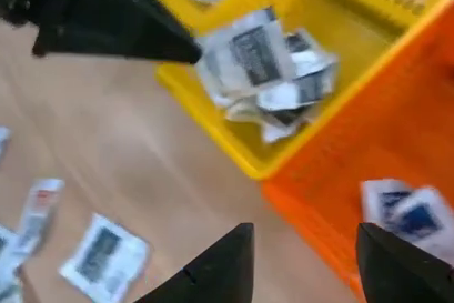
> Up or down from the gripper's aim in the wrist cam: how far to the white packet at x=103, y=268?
9.7 centimetres down relative to the gripper axis.
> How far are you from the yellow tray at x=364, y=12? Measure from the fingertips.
Roughly 20.7 centimetres.
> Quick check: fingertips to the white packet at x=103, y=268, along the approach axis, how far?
12.0 centimetres forward.
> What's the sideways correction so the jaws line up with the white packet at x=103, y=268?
About 13.6 centimetres to the left, I think.
